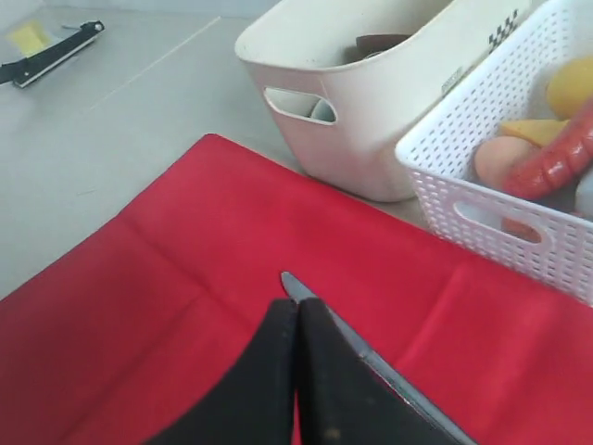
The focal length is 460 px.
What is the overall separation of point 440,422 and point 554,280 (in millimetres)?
106

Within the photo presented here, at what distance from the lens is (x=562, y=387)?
0.796ft

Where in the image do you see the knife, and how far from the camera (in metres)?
(292,283), 0.363 metres

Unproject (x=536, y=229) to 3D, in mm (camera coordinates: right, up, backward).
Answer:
(129, -13, -246)

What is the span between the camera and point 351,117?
1.051 feet

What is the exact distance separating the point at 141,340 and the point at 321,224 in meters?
0.178

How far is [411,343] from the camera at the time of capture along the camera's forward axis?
0.297m

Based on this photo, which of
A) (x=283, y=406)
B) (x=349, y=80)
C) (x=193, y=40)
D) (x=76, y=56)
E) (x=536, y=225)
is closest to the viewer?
(x=283, y=406)

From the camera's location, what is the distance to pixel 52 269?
49.6cm

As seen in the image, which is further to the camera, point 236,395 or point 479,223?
point 479,223

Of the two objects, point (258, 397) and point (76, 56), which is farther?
point (76, 56)

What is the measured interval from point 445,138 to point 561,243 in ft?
0.384

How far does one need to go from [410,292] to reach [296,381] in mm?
234

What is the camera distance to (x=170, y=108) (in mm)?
697

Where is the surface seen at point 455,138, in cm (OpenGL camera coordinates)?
(11.9, 4.9, -33.8)

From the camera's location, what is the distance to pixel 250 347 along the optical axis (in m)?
0.090

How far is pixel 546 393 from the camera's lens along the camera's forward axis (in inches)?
9.63

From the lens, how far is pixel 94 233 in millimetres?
515
